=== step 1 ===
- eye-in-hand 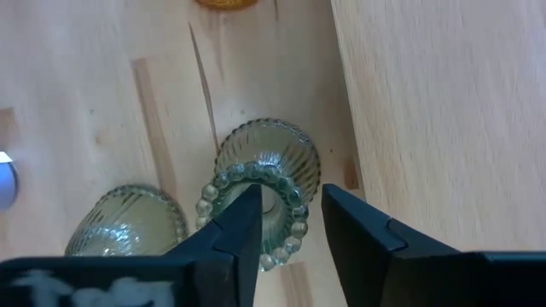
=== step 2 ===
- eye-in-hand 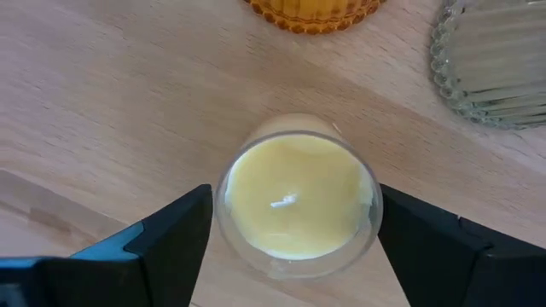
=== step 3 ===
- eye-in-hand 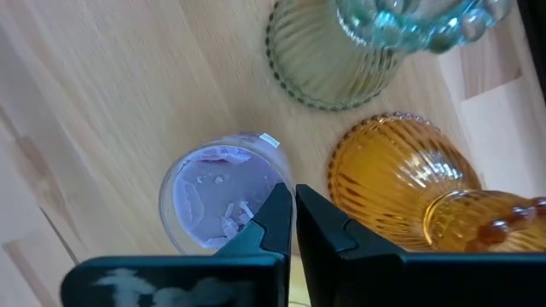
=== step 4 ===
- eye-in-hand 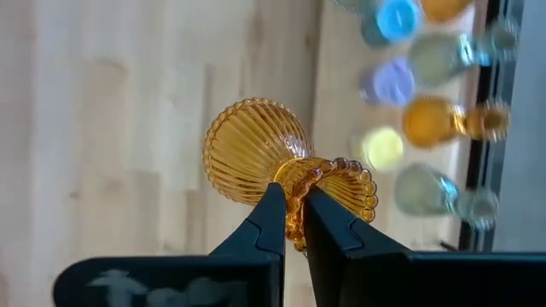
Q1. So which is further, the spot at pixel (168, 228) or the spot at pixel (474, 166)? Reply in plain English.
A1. For the spot at pixel (168, 228) versus the spot at pixel (474, 166), the deeper object is the spot at pixel (474, 166).

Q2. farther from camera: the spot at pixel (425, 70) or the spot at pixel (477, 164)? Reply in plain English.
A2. Between the spot at pixel (477, 164) and the spot at pixel (425, 70), the one that lies farther from the camera is the spot at pixel (477, 164).

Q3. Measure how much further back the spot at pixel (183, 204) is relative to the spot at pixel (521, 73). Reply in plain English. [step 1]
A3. Compared with the spot at pixel (521, 73), the spot at pixel (183, 204) is farther from the lens by 2.4 inches.

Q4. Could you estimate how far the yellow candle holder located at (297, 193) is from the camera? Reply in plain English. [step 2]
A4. The camera sees the yellow candle holder located at (297, 193) at a depth of 3.9 inches.

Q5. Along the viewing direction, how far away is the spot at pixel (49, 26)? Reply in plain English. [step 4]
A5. The spot at pixel (49, 26) has a depth from the camera of 11.8 inches.

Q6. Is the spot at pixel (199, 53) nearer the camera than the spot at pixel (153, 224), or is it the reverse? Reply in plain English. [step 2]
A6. Of the spot at pixel (199, 53) and the spot at pixel (153, 224), the lower depth value goes to the spot at pixel (153, 224).

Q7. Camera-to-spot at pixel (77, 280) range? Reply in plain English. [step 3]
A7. The distance between the camera and the spot at pixel (77, 280) comes out to 1.3 inches.

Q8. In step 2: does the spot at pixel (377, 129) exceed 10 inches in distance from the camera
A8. No

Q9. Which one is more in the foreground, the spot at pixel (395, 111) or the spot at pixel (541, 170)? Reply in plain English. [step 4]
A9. Checking the spot at pixel (395, 111) against the spot at pixel (541, 170), the one with less depth is the spot at pixel (395, 111).

